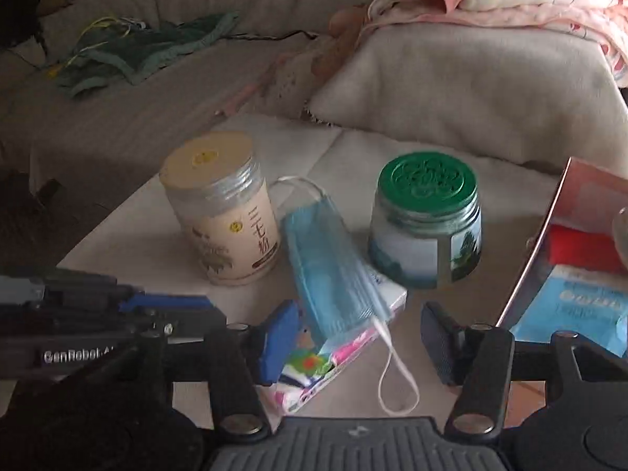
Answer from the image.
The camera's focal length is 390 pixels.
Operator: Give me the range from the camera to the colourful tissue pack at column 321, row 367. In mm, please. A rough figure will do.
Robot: 220 mm
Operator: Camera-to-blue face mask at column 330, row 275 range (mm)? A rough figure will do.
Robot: 262 mm
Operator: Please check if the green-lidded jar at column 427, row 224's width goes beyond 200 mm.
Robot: Nope
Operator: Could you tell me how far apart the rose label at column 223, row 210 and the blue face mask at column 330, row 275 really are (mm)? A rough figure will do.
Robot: 84 mm
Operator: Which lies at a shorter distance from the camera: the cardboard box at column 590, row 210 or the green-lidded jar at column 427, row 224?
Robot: The green-lidded jar
